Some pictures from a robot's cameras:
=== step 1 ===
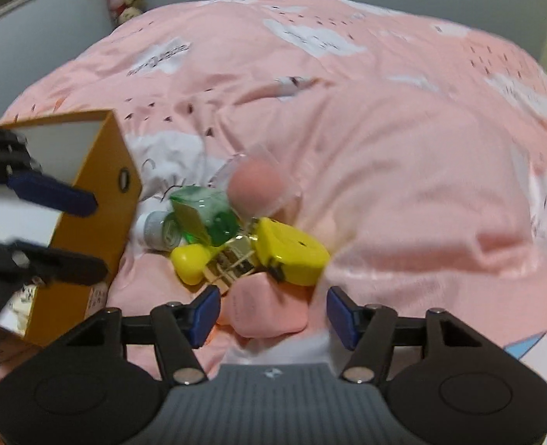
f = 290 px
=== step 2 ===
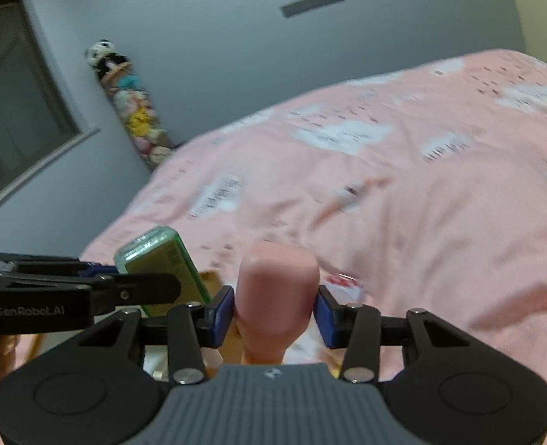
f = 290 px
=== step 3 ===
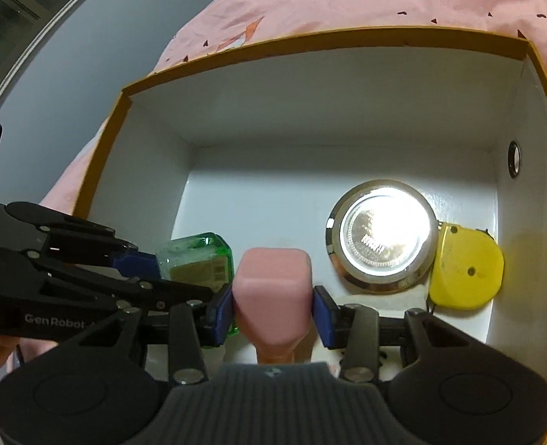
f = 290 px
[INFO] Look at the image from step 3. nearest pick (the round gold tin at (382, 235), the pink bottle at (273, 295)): The pink bottle.
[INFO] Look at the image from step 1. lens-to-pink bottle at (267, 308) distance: 17.7cm.
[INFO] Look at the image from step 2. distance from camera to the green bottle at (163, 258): 17.3cm.
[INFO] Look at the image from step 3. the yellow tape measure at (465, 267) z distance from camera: 14.9cm.
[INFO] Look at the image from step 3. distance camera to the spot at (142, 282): 13.1cm.
